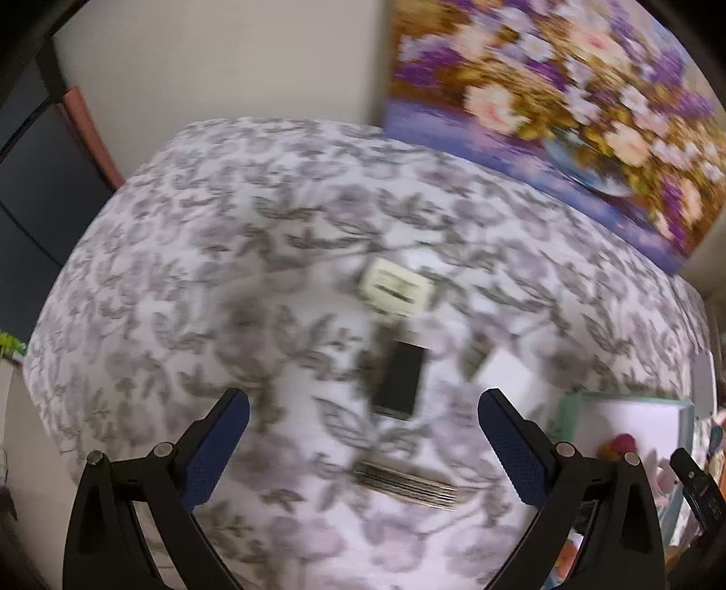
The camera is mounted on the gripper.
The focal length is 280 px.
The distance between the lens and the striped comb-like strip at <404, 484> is 174 millimetres.
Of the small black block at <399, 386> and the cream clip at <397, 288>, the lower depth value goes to the small black block.
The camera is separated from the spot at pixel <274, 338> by 238 millimetres.
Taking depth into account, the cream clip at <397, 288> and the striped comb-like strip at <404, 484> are 156 millimetres apart.
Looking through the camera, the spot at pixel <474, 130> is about 302 millimetres away.
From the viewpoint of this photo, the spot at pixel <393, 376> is 186 millimetres away.
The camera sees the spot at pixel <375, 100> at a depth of 363 millimetres.
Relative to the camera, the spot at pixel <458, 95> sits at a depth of 270 millimetres.
